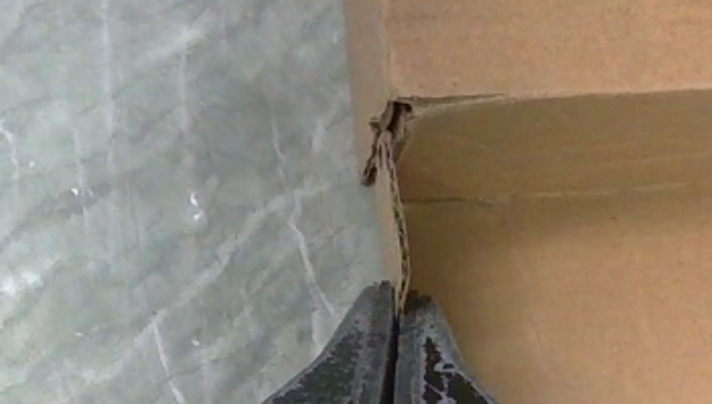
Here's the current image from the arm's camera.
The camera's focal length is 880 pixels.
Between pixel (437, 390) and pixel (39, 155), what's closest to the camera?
pixel (437, 390)

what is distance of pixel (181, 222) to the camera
18.1cm

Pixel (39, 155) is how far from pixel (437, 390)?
11.5cm

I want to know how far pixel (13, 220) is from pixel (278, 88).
5.9cm

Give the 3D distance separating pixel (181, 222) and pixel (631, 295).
9.4cm

